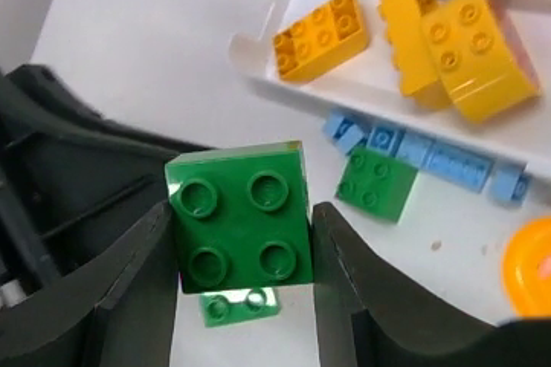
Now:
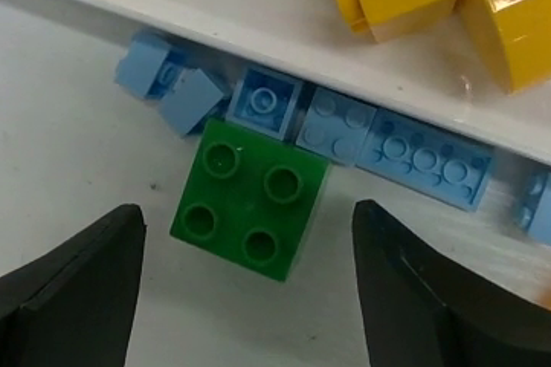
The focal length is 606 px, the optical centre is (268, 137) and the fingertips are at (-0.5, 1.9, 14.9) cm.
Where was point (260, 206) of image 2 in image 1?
[370, 180]
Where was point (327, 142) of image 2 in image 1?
[408, 156]
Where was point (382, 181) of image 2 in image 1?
[438, 179]
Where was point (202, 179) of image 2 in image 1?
[348, 170]
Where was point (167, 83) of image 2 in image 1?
[343, 133]
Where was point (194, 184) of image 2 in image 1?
[345, 173]
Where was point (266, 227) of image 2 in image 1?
[371, 189]
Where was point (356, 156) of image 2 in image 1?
[422, 164]
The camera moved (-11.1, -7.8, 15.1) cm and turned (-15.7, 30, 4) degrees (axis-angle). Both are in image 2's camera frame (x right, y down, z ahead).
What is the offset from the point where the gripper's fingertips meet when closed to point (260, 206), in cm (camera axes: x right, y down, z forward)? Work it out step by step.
Same point in image 1: (370, 180)
Lens distortion: small
With the camera's turn undone = (370, 180) rotated by (15.7, -30, -4) degrees = (36, 10)
Disparity in x = 36 − 260 = -224 px
Pixels from centre = 36 − 268 = -232 px
Depth = (focal length × move right − pixels from centre × move ahead) ÷ disparity = (606 × (-11.1) − (-232) × 15.1) ÷ (-224) = (-6726.6 − (-3503.2)) ÷ (-224) = -3223.4 ÷ (-224) = 14.4 cm
Right of the camera = (x − centre x) × depth ÷ focal length = (260 − 268) × 14.4 ÷ 606 = -0.2 cm
Down from the camera = (y − centre y) × depth ÷ focal length = (206 − 137) × 14.4 ÷ 606 = 1.6 cm
Offset = (right, down, depth) − fingertips = (-0.2, 1.6, 14.4) − (-0.5, 1.9, 14.9) = (0.3, -0.3, -0.5) cm
Would the fingertips close on that exact spot? yes
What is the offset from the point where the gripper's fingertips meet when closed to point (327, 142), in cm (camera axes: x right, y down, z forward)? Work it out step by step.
Same point in image 1: (408, 156)
Lens distortion: small
With the camera's turn undone = (408, 156) rotated by (15.7, -30, -4) degrees = (75, -17)
Disparity in x = 75 − 327 = -252 px
Pixels from centre = 75 − 268 = -193 px
Depth = (focal length × move right − pixels from centre × move ahead) ÷ disparity = (606 × (-11.1) − (-193) × 15.1) ÷ (-252) = (-6726.6 − (-2914.3)) ÷ (-252) = -3812.3 ÷ (-252) = 15.1 cm
Right of the camera = (x − centre x) × depth ÷ focal length = (327 − 268) × 15.1 ÷ 606 = 1.5 cm
Down from the camera = (y − centre y) × depth ÷ focal length = (142 − 137) × 15.1 ÷ 606 = 0.1 cm
Offset = (right, down, depth) − fingertips = (1.5, 0.1, 15.1) − (-0.5, 1.9, 14.9) = (2.0, -1.8, 0.2) cm
Would the fingertips close on that exact spot? no
